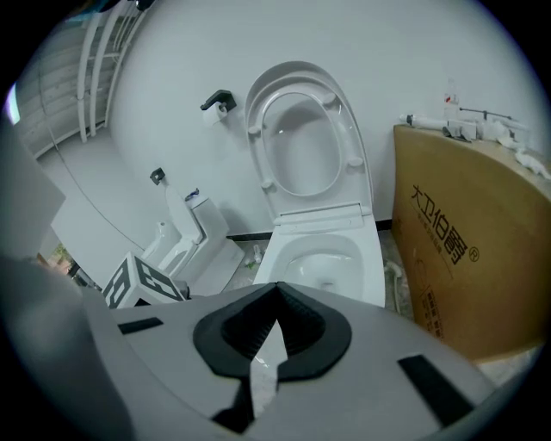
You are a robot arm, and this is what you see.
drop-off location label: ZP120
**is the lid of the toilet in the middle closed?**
no, the lid is up.

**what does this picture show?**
a wide-angle view over a gripper shows a white toilet with its lid up, a roll of paper on the wall, a cardboard box on the right and another white toilet on the left.

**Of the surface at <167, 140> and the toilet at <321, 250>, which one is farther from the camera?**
surface at <167, 140>

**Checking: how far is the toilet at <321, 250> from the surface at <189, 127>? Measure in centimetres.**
116.7

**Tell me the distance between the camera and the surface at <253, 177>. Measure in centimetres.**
85.4

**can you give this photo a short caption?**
a gripper's view of an open white toilet beside a big cardboard box.

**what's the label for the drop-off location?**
ZP120

